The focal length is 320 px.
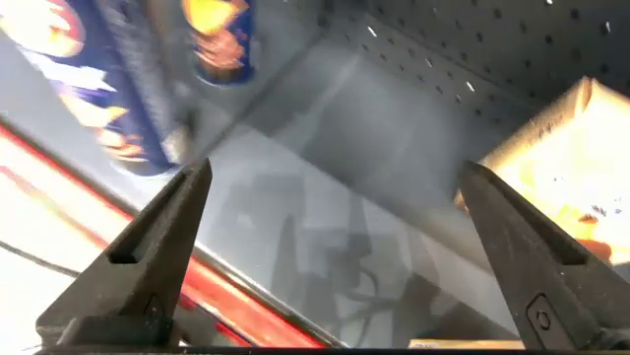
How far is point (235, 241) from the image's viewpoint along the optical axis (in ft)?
0.94

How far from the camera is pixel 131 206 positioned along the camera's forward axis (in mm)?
284

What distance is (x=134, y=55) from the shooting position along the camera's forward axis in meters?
0.18

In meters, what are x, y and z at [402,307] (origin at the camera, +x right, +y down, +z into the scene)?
(0.079, 0.115, 0.282)

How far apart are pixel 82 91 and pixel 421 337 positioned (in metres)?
0.31

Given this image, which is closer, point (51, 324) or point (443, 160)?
point (51, 324)

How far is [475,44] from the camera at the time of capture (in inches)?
11.72

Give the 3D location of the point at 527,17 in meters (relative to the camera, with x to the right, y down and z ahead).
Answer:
(0.173, -0.128, 0.256)

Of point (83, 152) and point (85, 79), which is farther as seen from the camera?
point (83, 152)

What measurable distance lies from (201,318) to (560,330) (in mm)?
251

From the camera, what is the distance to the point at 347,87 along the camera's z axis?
1.213 feet

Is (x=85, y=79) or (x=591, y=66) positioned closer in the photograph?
(x=85, y=79)

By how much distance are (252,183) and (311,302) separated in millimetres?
121

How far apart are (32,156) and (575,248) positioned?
390 mm

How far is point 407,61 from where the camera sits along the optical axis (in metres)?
0.35

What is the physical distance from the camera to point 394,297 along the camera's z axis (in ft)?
0.93

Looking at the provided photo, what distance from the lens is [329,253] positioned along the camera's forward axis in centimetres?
29.3
